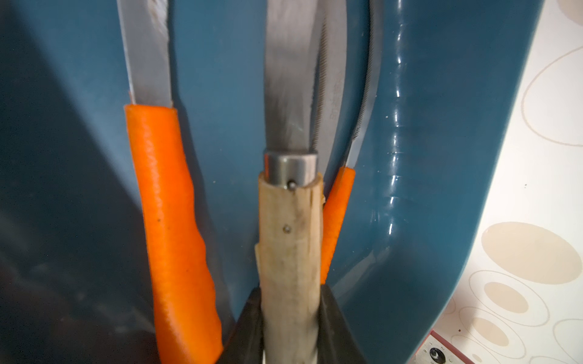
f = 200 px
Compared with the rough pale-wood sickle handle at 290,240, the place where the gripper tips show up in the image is lower.
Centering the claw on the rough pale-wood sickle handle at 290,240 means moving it 0 cm left and 4 cm up.
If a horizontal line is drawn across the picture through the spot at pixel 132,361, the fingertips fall above it.
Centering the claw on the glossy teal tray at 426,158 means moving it 11 cm right and 3 cm up.
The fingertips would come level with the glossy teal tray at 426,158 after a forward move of 9 cm.
